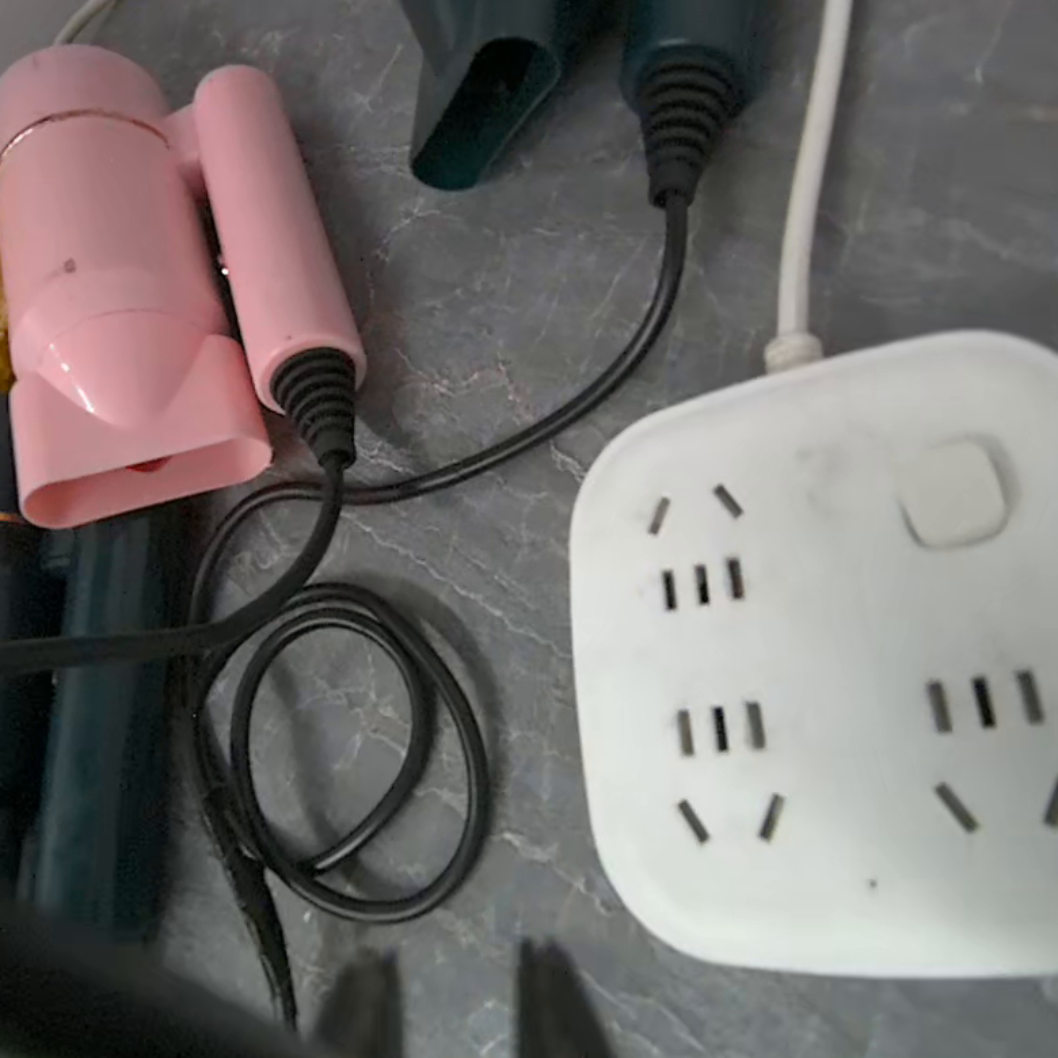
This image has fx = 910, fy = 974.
> Which horizontal direction must the pink blow dryer itself travel to be centred in the picture?
(A) right
(B) left
(A) right
> Seen from the wrist camera, is moving the pink blow dryer toward the white square power strip a move to the right or to the left?
(A) right
(B) left
(A) right
> Judging by depth from the camera, is the pink blow dryer closer or farther than the white square power strip?
(A) farther
(B) closer
(A) farther
> Is the pink blow dryer too wide to go between the gripper's fingers at their full opening of 4 cm?
(A) No
(B) Yes
(B) Yes
> Using the white square power strip as the anchor, which vertical direction in the image is the pink blow dryer? Pick up or down.
(A) down
(B) up
(B) up
